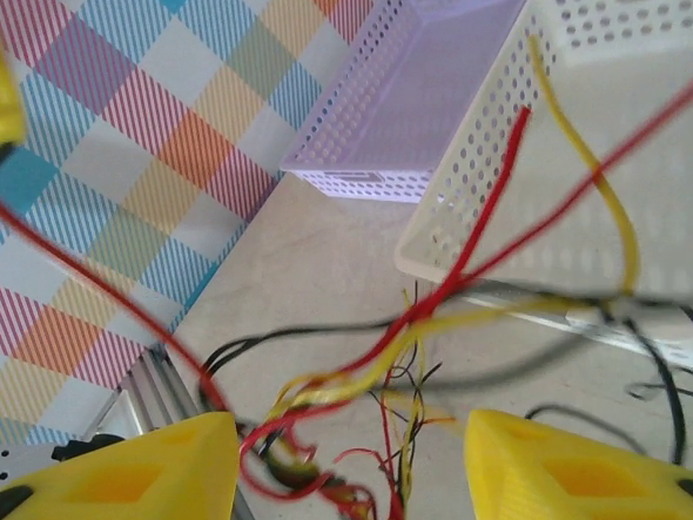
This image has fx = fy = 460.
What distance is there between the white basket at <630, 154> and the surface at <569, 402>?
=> In the real scene, the white basket at <630, 154> and the surface at <569, 402> are separated by 0.202 metres, point to point.
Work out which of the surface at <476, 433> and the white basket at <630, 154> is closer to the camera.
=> Comparing the surface at <476, 433> and the white basket at <630, 154>, the smaller distance from the camera belongs to the surface at <476, 433>.
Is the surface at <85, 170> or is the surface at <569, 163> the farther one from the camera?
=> Out of the surface at <85, 170> and the surface at <569, 163>, the one further from the camera is the surface at <85, 170>.
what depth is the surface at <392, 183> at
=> The surface at <392, 183> sits 0.470 metres from the camera.
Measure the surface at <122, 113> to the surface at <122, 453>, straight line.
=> Measured in 3D, the distance from the surface at <122, 113> to the surface at <122, 453> is 0.665 metres.
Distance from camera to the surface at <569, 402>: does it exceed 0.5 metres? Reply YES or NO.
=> NO
